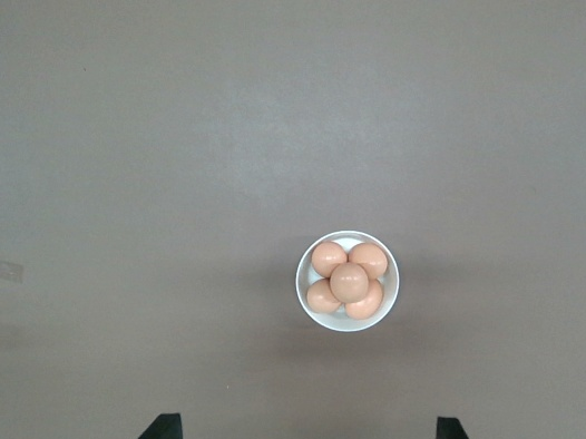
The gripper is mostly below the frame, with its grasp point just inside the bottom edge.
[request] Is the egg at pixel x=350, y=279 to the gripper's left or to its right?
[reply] Right
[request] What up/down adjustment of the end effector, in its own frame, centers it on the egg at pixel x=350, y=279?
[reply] 11 mm up
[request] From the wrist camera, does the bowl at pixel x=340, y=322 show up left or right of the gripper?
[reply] Right
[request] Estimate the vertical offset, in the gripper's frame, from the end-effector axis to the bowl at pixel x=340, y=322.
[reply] 45 mm down
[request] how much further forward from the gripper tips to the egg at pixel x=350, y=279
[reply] 323 mm
